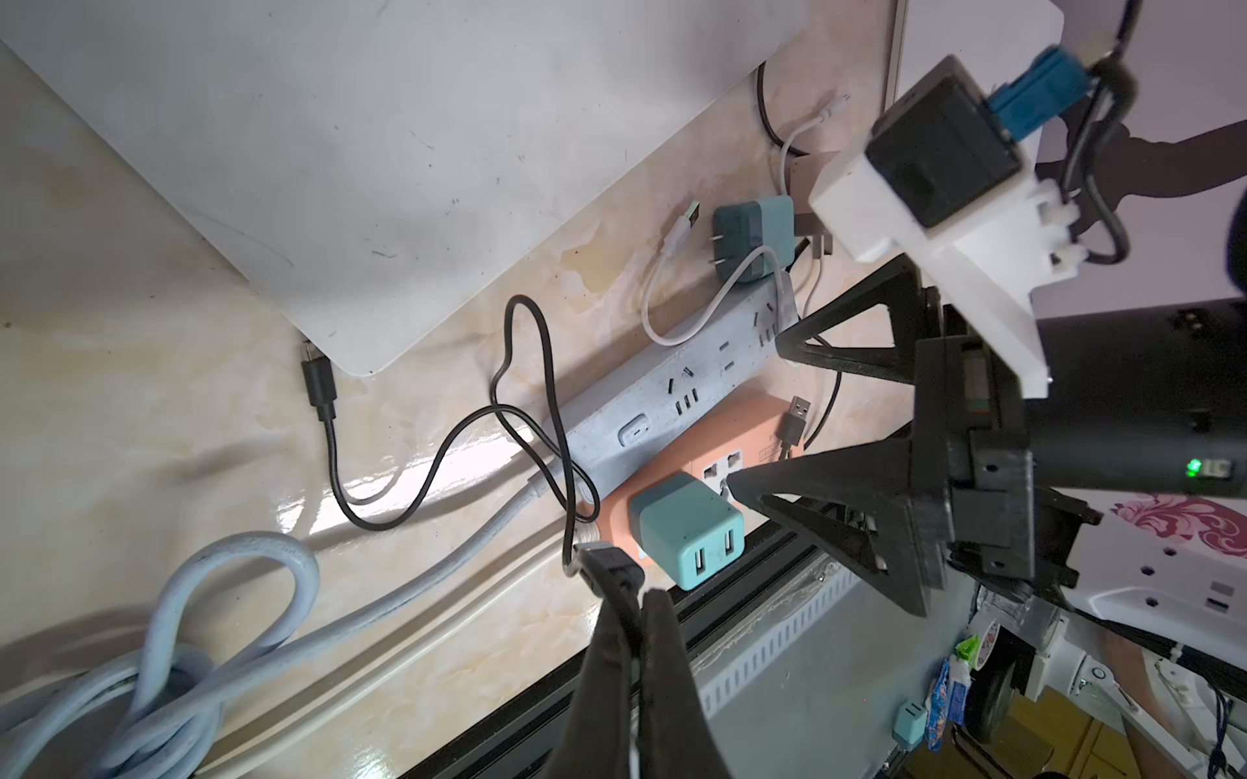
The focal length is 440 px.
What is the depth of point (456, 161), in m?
0.166
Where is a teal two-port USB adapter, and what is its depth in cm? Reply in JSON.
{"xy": [688, 532], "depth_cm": 20.3}
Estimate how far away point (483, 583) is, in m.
0.224
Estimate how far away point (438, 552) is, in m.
0.207
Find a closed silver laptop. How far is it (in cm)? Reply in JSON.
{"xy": [404, 169], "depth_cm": 15.7}
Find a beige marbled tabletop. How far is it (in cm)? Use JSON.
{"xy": [134, 418], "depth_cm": 14.1}
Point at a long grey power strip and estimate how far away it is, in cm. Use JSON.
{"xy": [647, 404], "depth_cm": 22.6}
